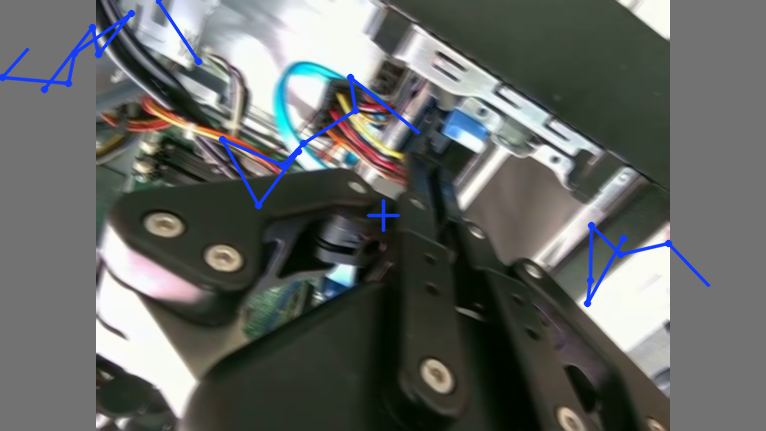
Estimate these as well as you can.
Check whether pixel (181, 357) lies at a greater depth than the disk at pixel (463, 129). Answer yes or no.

No

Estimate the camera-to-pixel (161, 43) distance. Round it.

It's roughly 0.24 m from the lens.

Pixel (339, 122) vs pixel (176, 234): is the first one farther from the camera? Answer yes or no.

Yes

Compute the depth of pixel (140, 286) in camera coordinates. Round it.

It's 0.07 m away.

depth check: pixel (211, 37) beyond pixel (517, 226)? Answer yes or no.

Yes

